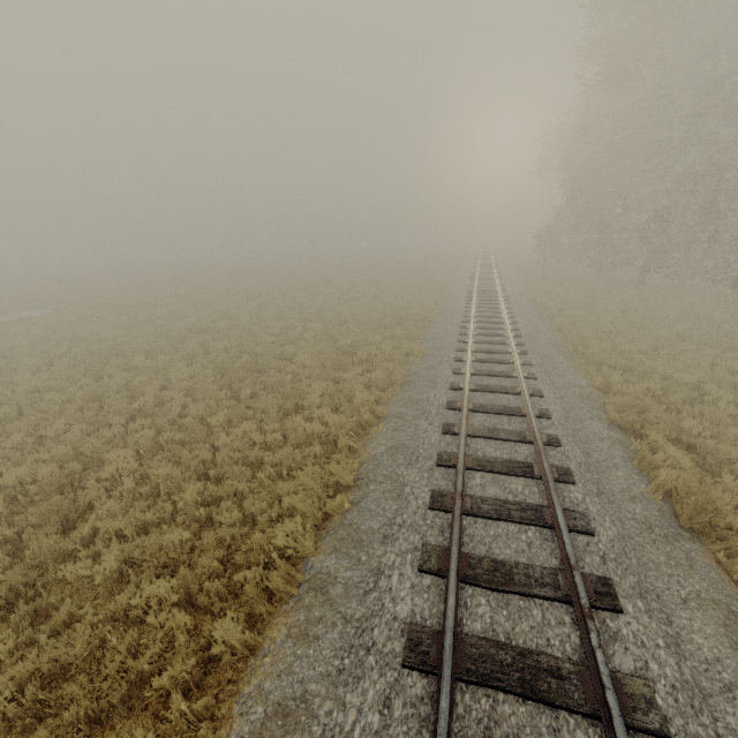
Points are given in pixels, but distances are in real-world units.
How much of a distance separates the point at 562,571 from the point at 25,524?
919 centimetres

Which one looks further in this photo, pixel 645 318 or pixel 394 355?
pixel 645 318

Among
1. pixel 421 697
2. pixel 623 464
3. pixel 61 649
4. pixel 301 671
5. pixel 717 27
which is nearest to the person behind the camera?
pixel 421 697

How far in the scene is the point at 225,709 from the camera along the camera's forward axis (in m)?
4.01

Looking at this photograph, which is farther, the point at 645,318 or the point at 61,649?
the point at 645,318

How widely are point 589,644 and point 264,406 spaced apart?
8.71m

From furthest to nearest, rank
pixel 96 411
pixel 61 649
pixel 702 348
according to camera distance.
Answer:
1. pixel 702 348
2. pixel 96 411
3. pixel 61 649

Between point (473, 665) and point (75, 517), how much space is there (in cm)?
739

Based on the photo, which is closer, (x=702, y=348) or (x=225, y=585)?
(x=225, y=585)

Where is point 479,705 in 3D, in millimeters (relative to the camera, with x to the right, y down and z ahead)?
(1104, 3370, 3699)

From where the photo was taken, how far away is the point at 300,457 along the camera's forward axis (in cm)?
819

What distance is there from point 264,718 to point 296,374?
10511mm

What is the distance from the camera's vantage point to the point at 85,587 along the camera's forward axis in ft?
19.2

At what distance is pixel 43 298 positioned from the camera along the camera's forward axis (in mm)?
31141

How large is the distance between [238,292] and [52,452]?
22616 millimetres

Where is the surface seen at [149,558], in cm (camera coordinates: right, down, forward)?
(-360, 311, 604)

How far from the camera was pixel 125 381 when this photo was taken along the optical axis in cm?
1285

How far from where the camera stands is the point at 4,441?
925 cm

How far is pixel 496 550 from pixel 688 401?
8.88m

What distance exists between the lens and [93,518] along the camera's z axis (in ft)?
22.2

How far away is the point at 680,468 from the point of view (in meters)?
7.62

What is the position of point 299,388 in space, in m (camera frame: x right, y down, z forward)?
(-2.13, 0.58, 11.29)

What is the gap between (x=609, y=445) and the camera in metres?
8.06
